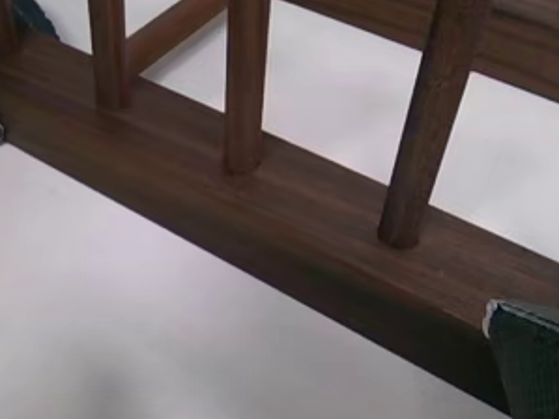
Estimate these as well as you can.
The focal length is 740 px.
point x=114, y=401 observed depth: 139 mm
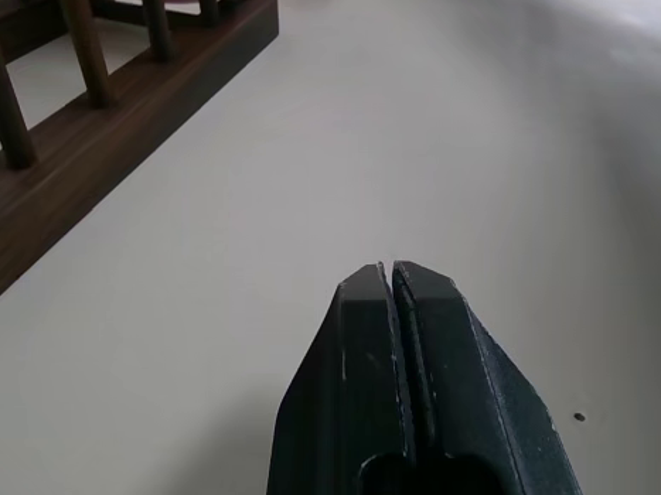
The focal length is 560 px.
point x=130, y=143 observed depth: 189 mm
